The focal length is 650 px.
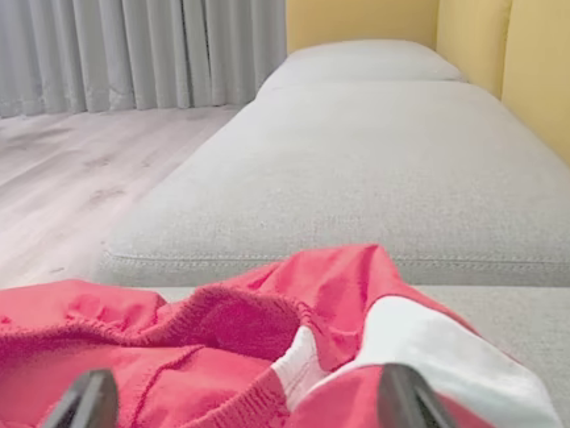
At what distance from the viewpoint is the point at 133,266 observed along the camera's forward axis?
64.1 cm

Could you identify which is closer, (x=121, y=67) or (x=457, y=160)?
(x=457, y=160)

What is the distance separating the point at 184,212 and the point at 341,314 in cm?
47.0

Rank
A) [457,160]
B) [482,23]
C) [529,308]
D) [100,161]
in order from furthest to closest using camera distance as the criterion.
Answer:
[100,161]
[482,23]
[457,160]
[529,308]

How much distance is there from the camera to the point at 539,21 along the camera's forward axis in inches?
51.35

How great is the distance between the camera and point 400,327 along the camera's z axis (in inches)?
8.36

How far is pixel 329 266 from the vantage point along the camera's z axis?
27.9 cm

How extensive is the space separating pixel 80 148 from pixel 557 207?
2553mm

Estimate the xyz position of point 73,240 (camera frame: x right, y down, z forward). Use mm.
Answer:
(-572, 69, 1732)

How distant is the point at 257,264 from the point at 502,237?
227 mm

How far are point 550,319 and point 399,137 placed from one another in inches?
22.76

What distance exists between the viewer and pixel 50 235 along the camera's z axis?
178.5 centimetres

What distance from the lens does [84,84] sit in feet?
12.787

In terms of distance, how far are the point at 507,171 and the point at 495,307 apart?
40.5 cm

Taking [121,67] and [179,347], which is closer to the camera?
[179,347]

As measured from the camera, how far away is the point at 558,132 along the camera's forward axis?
3.561ft

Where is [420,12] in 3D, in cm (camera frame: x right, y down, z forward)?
(52.6, -77.4, 277.3)

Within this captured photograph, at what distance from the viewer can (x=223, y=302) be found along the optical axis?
26.5cm

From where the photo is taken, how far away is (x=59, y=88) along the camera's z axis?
154.33 inches

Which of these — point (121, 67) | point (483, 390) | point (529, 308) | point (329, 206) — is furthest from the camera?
point (121, 67)

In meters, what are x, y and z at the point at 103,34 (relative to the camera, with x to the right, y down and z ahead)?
(-1.029, -0.994, 3.824)

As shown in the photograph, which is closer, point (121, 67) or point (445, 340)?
point (445, 340)

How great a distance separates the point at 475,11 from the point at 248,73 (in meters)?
2.038
